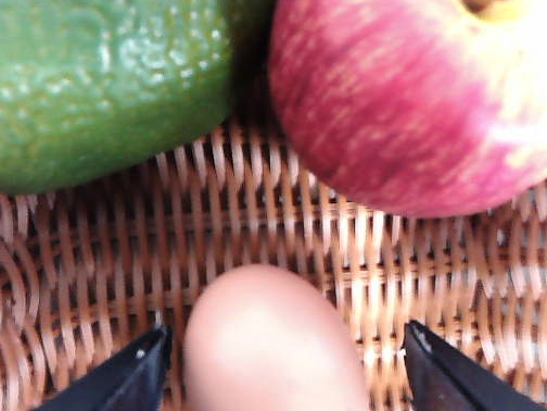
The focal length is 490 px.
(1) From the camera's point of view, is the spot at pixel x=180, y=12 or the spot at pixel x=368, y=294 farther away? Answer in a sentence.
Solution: Comparing how far the spot at pixel x=368, y=294 and the spot at pixel x=180, y=12 are from the camera, the farther is the spot at pixel x=368, y=294.
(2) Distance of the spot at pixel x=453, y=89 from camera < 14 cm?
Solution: yep
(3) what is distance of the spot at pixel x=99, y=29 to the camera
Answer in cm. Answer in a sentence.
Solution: The spot at pixel x=99, y=29 is at a depth of 8.7 cm.
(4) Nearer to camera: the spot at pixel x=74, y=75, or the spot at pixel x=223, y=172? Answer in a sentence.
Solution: Checking the spot at pixel x=74, y=75 against the spot at pixel x=223, y=172, the one with less depth is the spot at pixel x=74, y=75.
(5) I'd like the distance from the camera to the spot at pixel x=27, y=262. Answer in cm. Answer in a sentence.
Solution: The spot at pixel x=27, y=262 appears at a camera distance of 13.7 cm.
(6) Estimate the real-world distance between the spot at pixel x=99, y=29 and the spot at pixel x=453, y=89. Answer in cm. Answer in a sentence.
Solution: The spot at pixel x=99, y=29 and the spot at pixel x=453, y=89 sit about 6.0 cm from each other.
